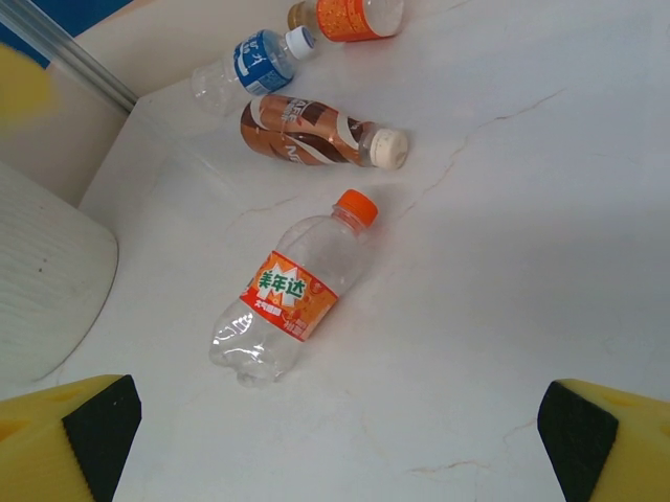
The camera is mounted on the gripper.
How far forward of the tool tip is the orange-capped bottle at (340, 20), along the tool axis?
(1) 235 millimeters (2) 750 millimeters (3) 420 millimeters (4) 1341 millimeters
(3) 420 millimeters

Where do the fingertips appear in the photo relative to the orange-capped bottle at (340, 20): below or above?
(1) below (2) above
(1) below

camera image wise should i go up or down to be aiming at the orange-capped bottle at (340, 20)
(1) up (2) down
(1) up

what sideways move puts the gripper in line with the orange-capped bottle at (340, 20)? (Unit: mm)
right by 3 millimeters

